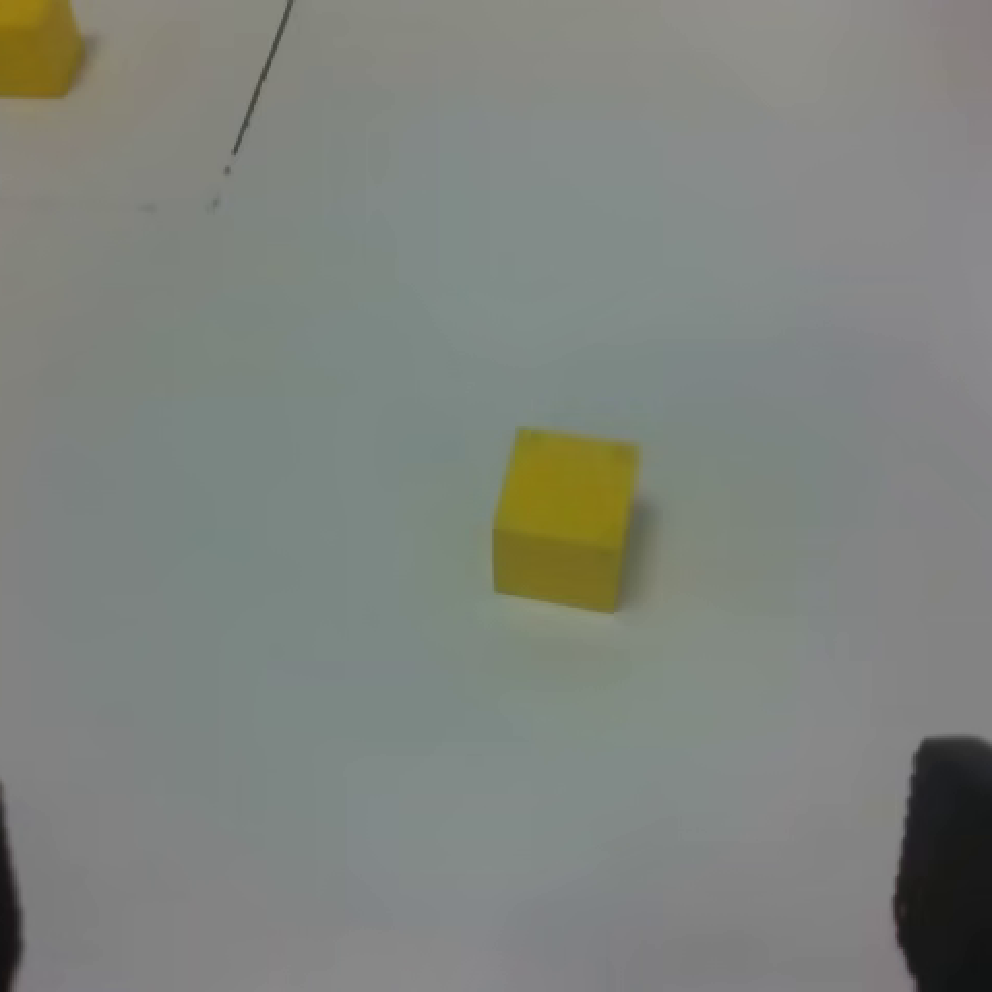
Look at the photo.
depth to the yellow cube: 15.3 inches
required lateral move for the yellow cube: right
